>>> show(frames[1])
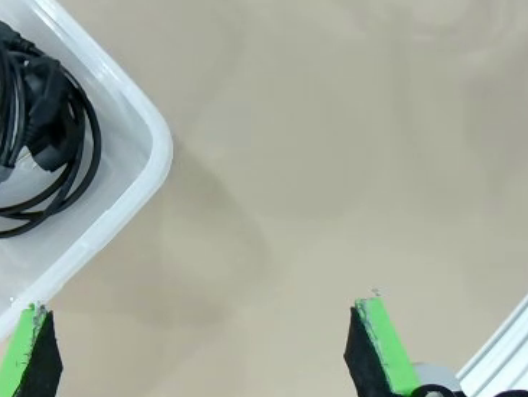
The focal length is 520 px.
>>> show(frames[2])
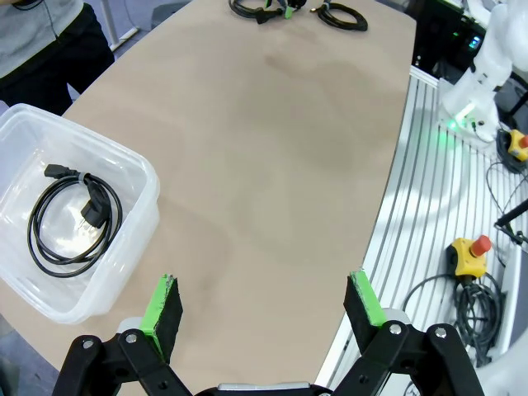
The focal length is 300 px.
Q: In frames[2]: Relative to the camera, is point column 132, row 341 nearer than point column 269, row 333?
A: yes
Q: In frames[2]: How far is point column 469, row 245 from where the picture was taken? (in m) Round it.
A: 0.53 metres
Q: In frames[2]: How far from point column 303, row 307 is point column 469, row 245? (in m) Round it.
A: 0.42 metres
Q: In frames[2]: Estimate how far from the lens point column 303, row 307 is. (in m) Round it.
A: 0.38 metres
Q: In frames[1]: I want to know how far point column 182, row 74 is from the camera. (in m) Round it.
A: 0.42 metres
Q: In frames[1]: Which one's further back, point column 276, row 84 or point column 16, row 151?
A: point column 276, row 84
